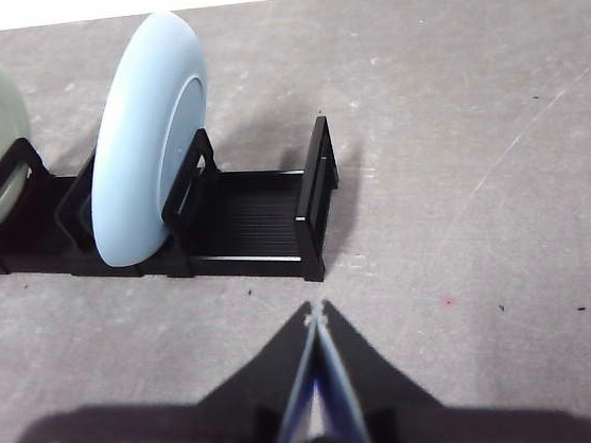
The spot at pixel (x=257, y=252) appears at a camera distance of 41.5 centimetres.
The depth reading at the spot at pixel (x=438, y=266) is 37.5 centimetres.
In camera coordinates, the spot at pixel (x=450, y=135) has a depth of 46.7 centimetres.
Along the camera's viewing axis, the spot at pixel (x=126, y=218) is 32.3 centimetres out.
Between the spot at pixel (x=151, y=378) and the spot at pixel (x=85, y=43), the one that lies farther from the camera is the spot at pixel (x=85, y=43).
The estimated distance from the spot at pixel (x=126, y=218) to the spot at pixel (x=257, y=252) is 12.4 centimetres.
